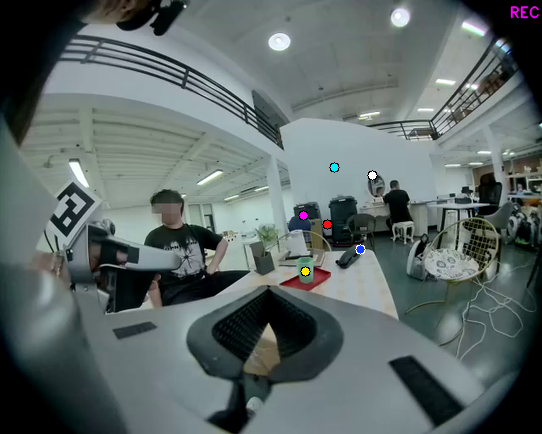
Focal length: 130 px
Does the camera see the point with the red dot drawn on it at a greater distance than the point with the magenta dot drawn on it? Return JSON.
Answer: {"result": true}
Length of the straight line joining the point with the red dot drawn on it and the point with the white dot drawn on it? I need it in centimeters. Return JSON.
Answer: {"result_cm": 168}
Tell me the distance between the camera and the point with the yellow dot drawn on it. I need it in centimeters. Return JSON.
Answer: {"result_cm": 46}
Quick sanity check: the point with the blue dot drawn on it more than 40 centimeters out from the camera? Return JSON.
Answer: {"result": true}
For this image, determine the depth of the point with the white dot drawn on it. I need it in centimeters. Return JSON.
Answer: {"result_cm": 255}
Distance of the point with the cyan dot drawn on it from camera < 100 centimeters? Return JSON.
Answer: {"result": false}
